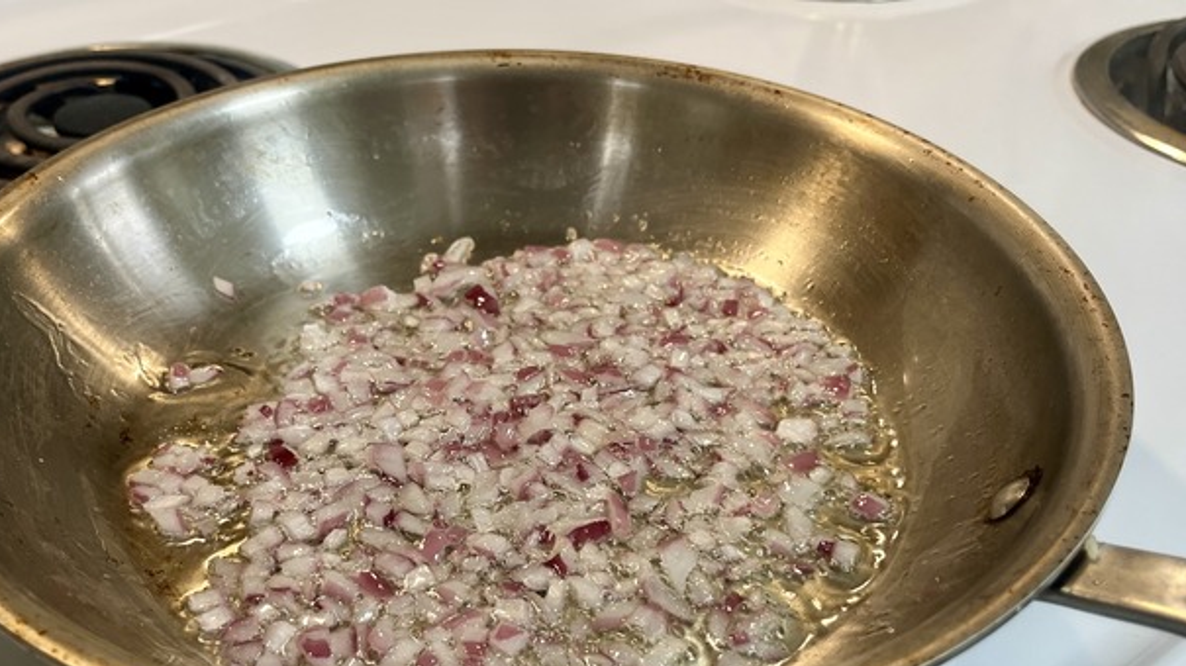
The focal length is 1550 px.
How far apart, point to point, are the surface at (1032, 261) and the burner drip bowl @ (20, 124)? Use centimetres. Around 28.4 centimetres.
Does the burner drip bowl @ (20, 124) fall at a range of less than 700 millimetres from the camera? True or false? True.
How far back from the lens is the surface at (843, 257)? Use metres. Around 0.399 metres.
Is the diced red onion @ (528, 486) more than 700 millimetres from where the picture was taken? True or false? False.
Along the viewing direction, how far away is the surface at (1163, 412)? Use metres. Around 0.361 metres.
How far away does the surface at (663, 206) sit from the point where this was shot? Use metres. Around 0.429 metres.
